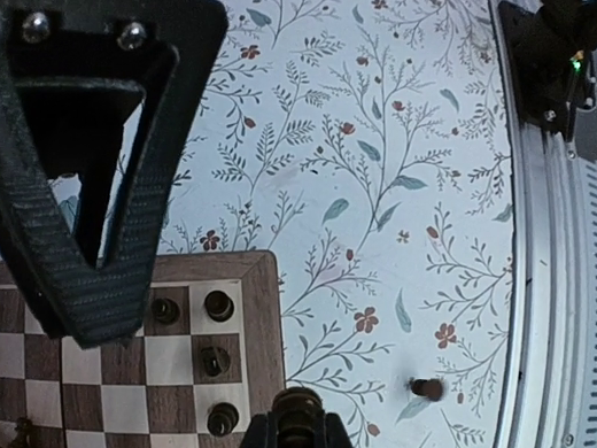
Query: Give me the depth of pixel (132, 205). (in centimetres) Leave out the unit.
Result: 7.8
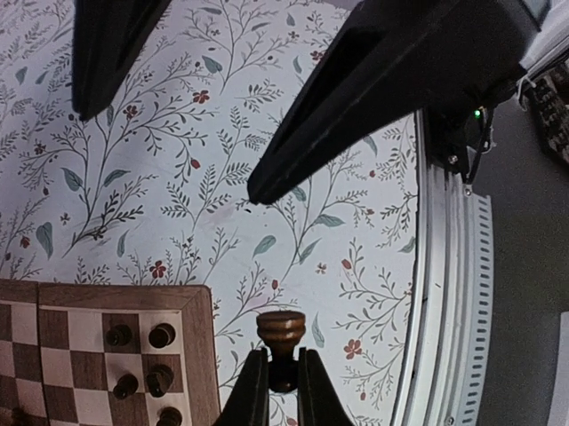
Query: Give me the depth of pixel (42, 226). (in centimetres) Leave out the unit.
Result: 21.8
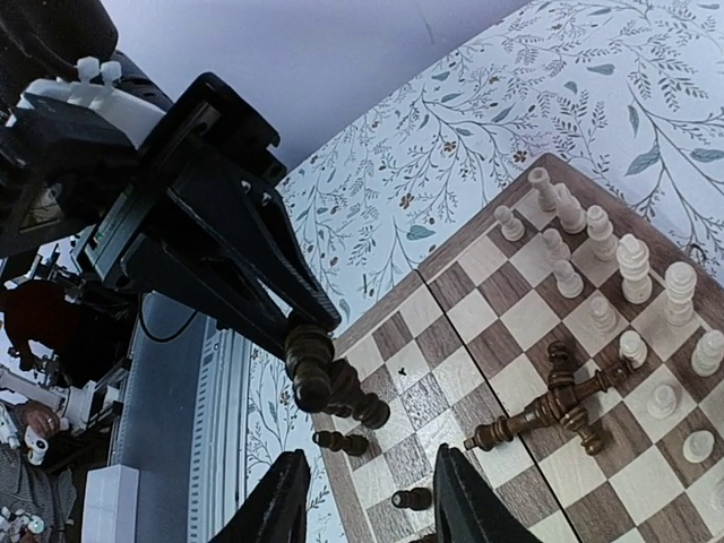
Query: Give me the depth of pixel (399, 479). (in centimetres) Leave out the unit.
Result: 22.8
